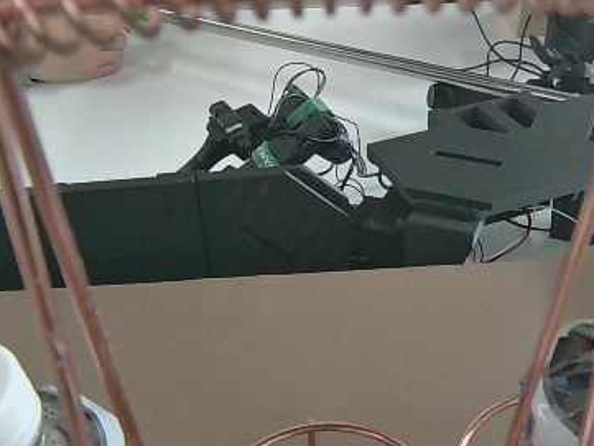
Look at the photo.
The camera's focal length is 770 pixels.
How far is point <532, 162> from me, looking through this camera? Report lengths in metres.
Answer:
It's 0.565 m away.
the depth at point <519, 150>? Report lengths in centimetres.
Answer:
Around 58.0 cm.
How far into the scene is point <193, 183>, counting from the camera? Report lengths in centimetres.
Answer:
About 52.5 cm.
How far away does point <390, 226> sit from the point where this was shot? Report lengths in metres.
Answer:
Point <390, 226> sits about 0.560 m away.
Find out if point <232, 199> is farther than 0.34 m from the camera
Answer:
yes
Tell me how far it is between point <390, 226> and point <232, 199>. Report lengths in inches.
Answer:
They're about 4.6 in apart.
